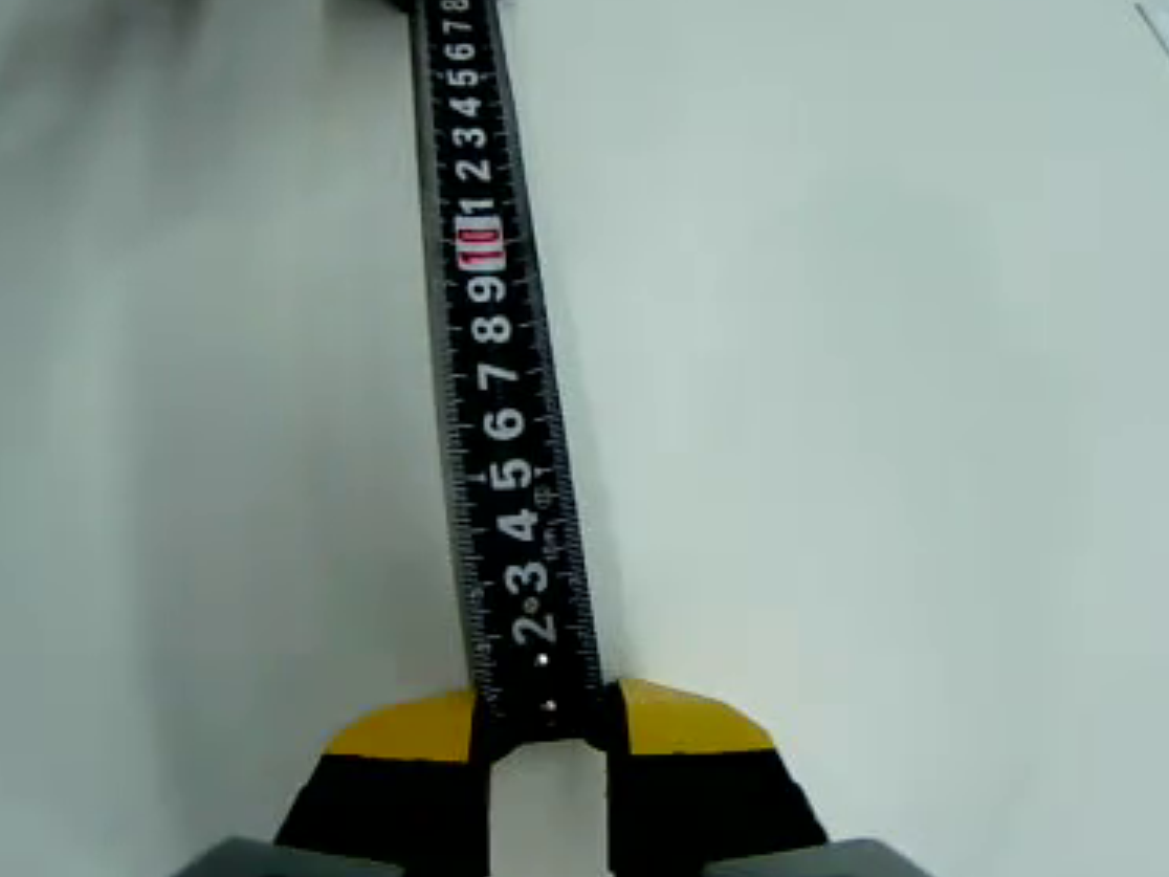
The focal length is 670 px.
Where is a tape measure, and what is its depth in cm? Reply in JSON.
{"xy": [516, 532], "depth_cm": 12.2}
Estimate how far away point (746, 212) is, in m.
0.155
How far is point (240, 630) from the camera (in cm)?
13.2
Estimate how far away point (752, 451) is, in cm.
14.0
